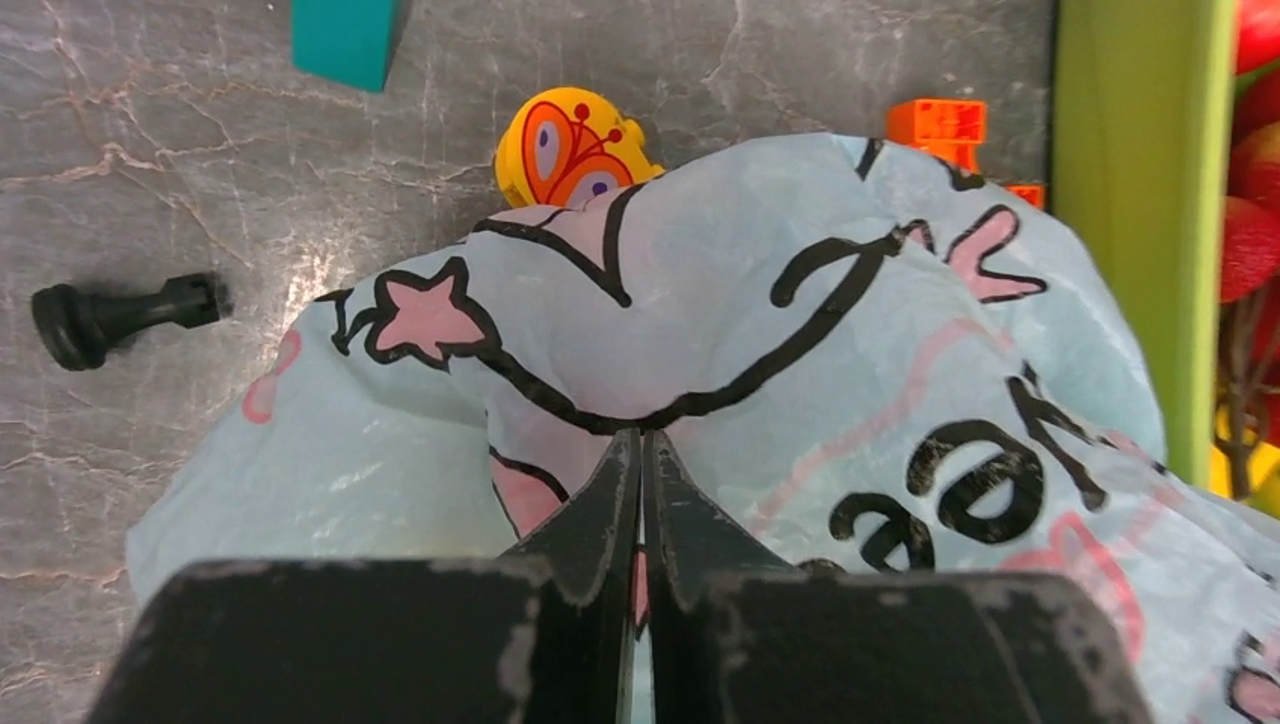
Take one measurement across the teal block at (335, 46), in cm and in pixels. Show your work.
Physical span ≈ 2.9 cm
Edges: (292, 46), (393, 46)
Apparent span = 393 − 292 = 101 px
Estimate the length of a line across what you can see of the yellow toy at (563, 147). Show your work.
Physical span ≈ 4.6 cm
Edges: (494, 174), (635, 120)
Apparent span = √((635 − 494)² + (174 − 120)²) = 151 px
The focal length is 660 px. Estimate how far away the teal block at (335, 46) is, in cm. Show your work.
Distance from the camera = focal length × physical span / apparent span = 660 × 2.9 / 101 = 19.0 cm
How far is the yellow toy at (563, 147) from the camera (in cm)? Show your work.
Distance from the camera = focal length × physical span / apparent span = 660 × 4.6 / 151 = 20.1 cm
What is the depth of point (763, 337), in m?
0.13
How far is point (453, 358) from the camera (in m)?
0.14
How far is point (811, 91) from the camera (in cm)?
24.6
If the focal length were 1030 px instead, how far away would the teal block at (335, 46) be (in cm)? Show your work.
Distance from the camera = focal length × physical span / apparent span = 1030 × 2.9 / 101 = 29.6 cm
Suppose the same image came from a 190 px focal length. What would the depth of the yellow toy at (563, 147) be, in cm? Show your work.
Distance from the camera = focal length × physical span / apparent span = 190 × 4.6 / 151 = 5.8 cm
